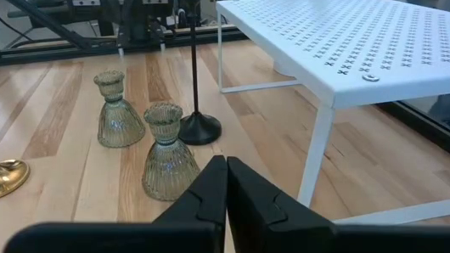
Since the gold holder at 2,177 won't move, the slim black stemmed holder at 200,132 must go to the left in the image to meet it.
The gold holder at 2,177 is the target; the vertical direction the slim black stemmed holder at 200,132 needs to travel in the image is down.
